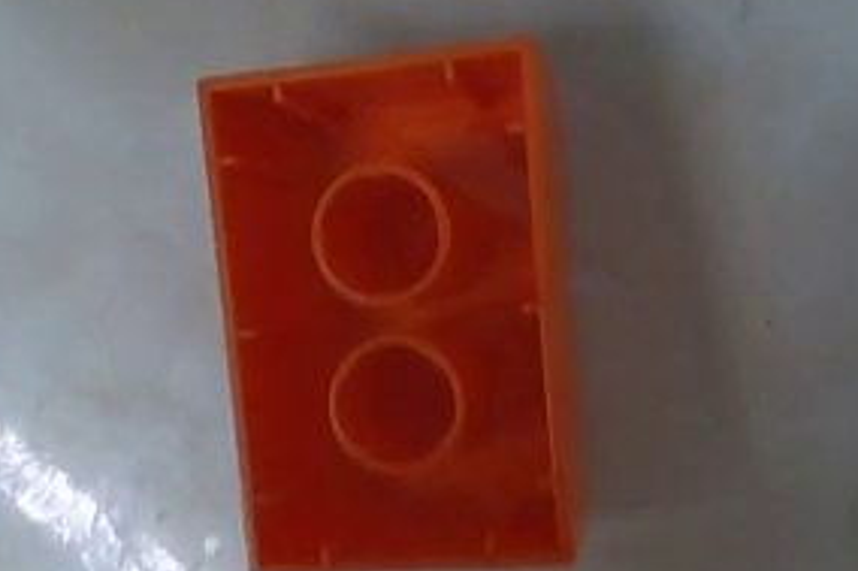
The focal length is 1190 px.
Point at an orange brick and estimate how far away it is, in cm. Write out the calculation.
Location: (379, 185)
Edges: (370, 58), (424, 565)
Size in the image = √((424 - 370)² + (565 - 58)²) = 510 px
True size ≈ 4.6 cm
Distance from the camera = focal length · true size / size in the image = 1190 · 4.6 / 510 = 10.7 cm
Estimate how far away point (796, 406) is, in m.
0.127
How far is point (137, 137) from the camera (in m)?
0.135
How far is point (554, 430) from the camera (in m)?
0.107
